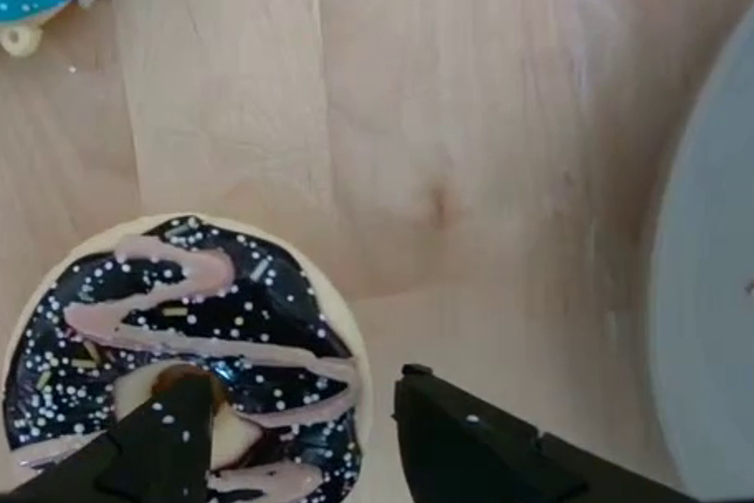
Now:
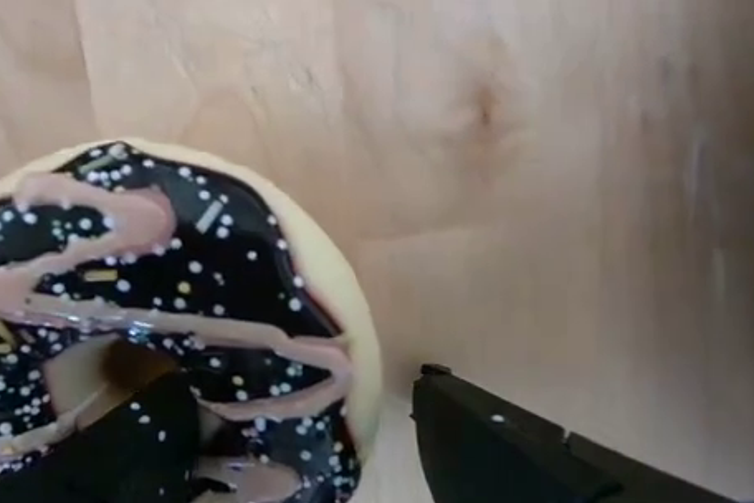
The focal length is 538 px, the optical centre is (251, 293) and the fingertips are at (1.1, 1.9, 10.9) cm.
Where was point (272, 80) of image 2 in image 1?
[279, 178]
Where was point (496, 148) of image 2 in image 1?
[449, 230]
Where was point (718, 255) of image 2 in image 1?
[610, 314]
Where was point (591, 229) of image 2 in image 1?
[519, 290]
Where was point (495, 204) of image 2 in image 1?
[448, 270]
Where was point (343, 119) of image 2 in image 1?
[333, 207]
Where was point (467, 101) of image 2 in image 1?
[426, 198]
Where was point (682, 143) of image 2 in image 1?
[582, 231]
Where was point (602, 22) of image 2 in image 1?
[521, 148]
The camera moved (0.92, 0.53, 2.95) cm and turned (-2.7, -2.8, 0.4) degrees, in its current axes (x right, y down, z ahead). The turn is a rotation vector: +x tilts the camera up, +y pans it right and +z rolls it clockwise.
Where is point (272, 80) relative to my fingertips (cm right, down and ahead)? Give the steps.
In image 1: (279, 178)
Lens distortion: small
Without the rotation = (279, 178) rotated by (2.7, 2.8, -0.4) degrees = (305, 150)
Shift in y = 150 - 80 = 70 px
Pixels from centre = 150 - 293 = -143 px
Depth = (focal length · move down - pixels from centre · move ahead) / shift = (538 · 0.53 - (-143) · 2.95) / 70 = (285.14 - (-421.85)) / 70 = 706.99 / 70 = 10.1 cm
Right of the camera = (x - centre x) · depth / focal length = (272 - 251) · 10.1 / 538 = 0.4 cm
Down from the camera = (y - centre y) · depth / focal length = (80 - 293) · 10.1 / 538 = -4.0 cm
From the fingertips = (right, down, depth) - fingertips = (0.4, -4.0, 10.1) - (1.1, 1.9, 10.9) = (-0.7, -5.9, -0.8) cm
If I closed now, would that point be between the fingertips? no
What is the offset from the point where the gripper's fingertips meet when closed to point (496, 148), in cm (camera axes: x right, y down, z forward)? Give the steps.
In image 1: (449, 230)
Lens distortion: small
Without the rotation = (449, 230) rotated by (2.7, 2.8, -0.4) degrees = (480, 201)
Shift in y = 201 - 148 = 53 px
Pixels from centre = 201 - 293 = -92 px
Depth = (focal length · move down - pixels from centre · move ahead) / shift = (538 · 0.53 - (-92) · 2.95) / 53 = (285.14 - (-271.4)) / 53 = 556.54 / 53 = 10.5 cm
Right of the camera = (x - centre x) · depth / focal length = (496 - 251) · 10.5 / 538 = 4.8 cm
Down from the camera = (y - centre y) · depth / focal length = (148 - 293) · 10.5 / 538 = -2.8 cm
From the fingertips = (right, down, depth) - fingertips = (4.8, -2.8, 10.5) - (1.1, 1.9, 10.9) = (3.7, -4.7, -0.4) cm
If I closed now, would that point be between the fingertips? no
